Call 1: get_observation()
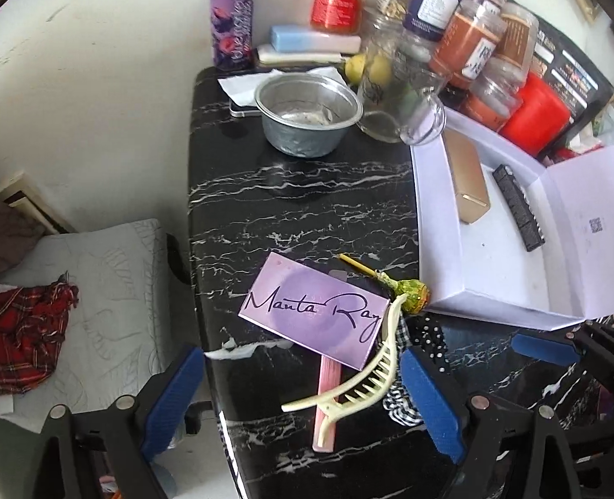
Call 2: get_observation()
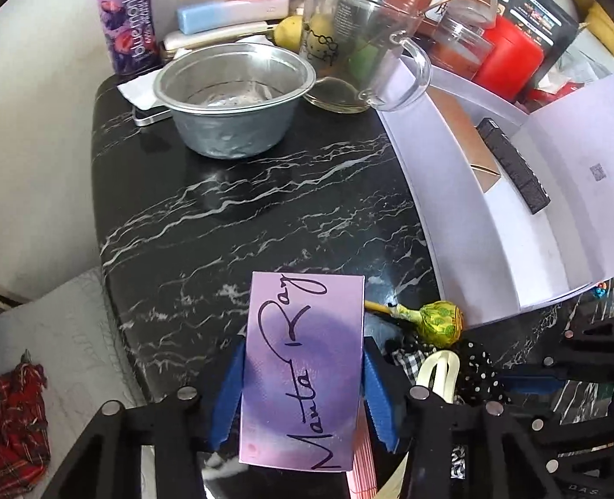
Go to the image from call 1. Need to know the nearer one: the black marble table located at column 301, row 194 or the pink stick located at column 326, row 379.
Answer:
pink stick
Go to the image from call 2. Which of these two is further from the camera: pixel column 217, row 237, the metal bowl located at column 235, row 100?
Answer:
metal bowl located at column 235, row 100
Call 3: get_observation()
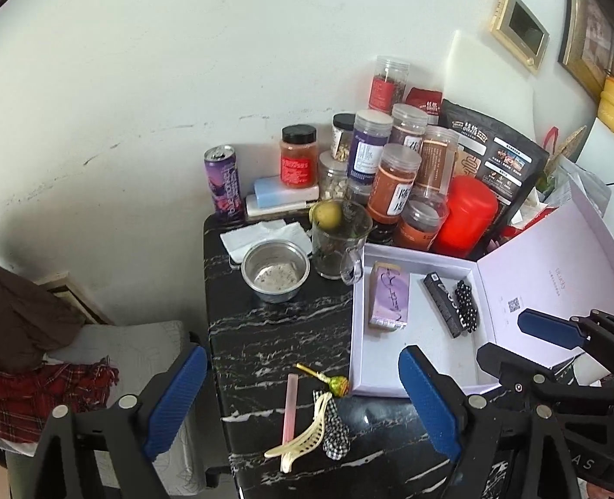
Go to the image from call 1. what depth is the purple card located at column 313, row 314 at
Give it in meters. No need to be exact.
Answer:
0.17
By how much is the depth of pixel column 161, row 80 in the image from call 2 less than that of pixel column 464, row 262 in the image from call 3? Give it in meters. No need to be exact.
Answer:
0.29
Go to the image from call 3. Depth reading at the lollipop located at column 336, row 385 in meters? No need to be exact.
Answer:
0.30
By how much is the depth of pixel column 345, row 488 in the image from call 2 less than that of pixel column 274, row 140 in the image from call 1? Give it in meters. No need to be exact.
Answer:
0.13
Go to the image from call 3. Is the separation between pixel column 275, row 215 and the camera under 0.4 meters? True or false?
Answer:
False.
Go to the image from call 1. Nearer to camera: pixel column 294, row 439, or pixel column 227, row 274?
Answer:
pixel column 294, row 439
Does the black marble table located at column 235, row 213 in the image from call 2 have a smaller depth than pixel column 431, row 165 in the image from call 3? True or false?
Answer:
True.
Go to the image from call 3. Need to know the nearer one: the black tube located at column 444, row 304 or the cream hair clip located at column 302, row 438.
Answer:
cream hair clip
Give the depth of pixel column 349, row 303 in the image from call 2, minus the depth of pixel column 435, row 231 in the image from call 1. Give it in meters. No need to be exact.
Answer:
-0.10
